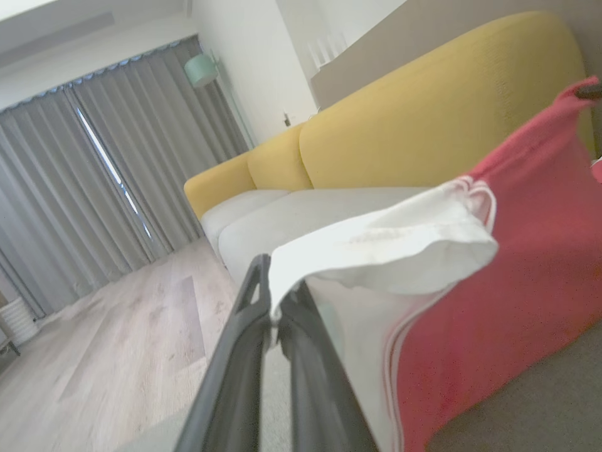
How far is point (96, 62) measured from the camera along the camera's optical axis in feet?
9.708

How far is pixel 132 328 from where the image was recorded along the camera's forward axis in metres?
1.724

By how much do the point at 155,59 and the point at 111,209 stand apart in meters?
1.696

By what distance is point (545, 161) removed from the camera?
0.222m

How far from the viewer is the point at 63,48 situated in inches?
109.64

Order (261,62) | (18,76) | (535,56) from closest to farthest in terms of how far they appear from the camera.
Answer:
(535,56) → (261,62) → (18,76)

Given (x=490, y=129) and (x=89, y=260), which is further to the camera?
(x=89, y=260)

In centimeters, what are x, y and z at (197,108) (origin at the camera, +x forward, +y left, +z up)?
(341.4, 116.8, 133.5)

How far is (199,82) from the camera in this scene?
295.3 cm

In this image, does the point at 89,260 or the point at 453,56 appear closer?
the point at 453,56

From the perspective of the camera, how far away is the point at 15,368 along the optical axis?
1824mm

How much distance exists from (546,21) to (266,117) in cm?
221.6

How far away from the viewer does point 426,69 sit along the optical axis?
32.68 inches

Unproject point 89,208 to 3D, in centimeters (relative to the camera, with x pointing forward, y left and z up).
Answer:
(309.7, 228.8, 19.3)

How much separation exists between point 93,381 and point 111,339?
42.4cm

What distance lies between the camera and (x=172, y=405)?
0.946 metres

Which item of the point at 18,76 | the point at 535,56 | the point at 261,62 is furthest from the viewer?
the point at 18,76

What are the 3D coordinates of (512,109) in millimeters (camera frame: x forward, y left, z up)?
(692, -450, 249)

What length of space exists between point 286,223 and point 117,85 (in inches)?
124.32

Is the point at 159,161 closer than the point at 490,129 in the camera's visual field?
No

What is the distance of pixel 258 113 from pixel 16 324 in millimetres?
2798

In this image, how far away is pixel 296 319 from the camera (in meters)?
0.074

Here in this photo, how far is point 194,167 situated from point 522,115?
10.748 ft
